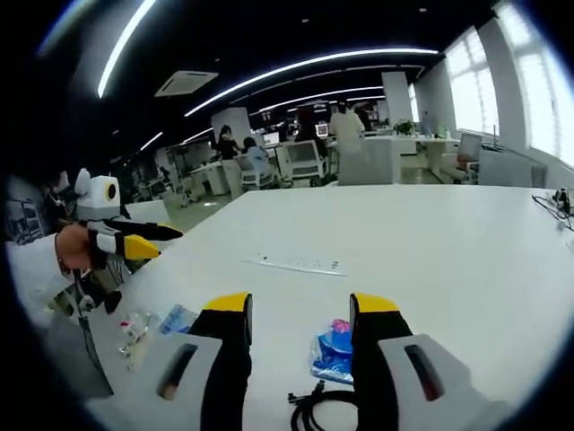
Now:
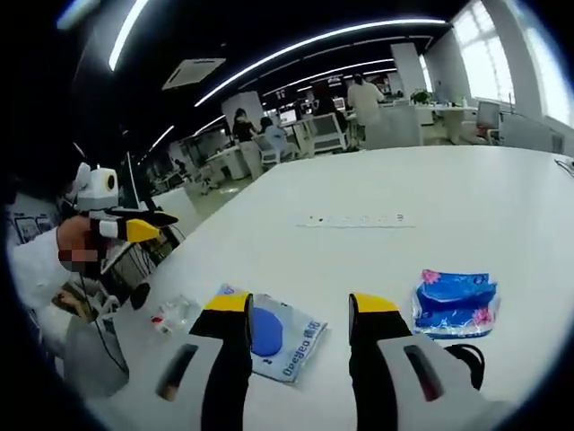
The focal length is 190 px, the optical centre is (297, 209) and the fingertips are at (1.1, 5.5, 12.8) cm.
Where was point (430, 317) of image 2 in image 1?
[331, 361]
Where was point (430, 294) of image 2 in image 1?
[330, 343]
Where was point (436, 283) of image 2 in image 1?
[346, 333]
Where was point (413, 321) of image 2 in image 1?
[313, 362]
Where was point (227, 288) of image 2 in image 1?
[179, 307]
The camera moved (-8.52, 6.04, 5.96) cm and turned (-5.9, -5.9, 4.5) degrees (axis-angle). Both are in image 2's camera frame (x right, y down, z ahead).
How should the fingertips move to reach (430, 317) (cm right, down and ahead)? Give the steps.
Same point in image 1: (331, 361)
Lens distortion: too large to triangulate
Estimated depth ≈ 17.2 cm
Right of the camera ≈ 17.6 cm
Down from the camera ≈ 14.2 cm
Offset = (right, down, depth) − fingertips = (17.6, 14.2, 17.2) − (1.1, 5.5, 12.8) = (16.5, 8.7, 4.4) cm
Would the fingertips close on that exact spot? no
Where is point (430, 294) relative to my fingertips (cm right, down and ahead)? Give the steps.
Same point in image 1: (330, 343)
Lens distortion: too large to triangulate
Estimated depth ≈ 18.3 cm
Right of the camera ≈ 17.4 cm
Down from the camera ≈ 11.1 cm
Offset = (right, down, depth) − fingertips = (17.4, 11.1, 18.3) − (1.1, 5.5, 12.8) = (16.3, 5.6, 5.5) cm
Would the fingertips close on that exact spot? no
